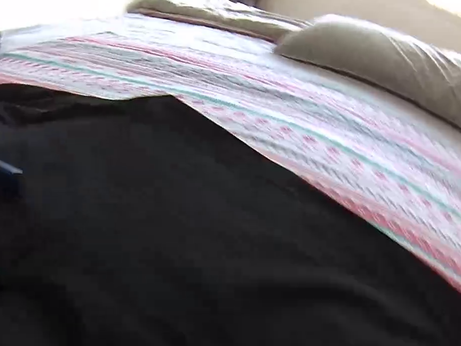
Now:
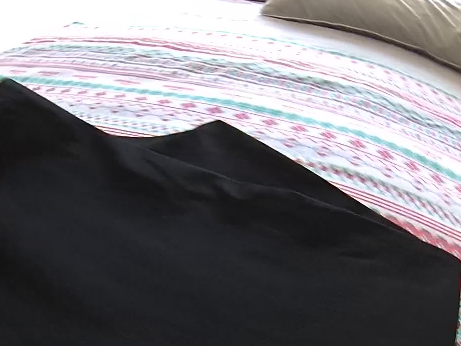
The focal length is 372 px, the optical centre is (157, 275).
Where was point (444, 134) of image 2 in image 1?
[395, 149]
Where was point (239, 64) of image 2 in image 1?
[224, 76]
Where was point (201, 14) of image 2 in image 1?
[218, 43]
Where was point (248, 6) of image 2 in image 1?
[264, 45]
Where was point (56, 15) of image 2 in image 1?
[96, 24]
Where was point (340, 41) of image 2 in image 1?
[333, 80]
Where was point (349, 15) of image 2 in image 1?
[351, 61]
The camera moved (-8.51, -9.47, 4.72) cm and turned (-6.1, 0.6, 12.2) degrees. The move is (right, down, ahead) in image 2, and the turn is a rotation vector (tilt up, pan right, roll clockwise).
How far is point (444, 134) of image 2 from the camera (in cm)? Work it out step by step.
Match in image 1: (395, 149)
Lens distortion: too large to triangulate
Depth by eye ≈ 32.0 cm
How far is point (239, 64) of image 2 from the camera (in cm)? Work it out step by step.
Match in image 1: (224, 76)
Lens distortion: too large to triangulate
Depth by eye ≈ 43.4 cm
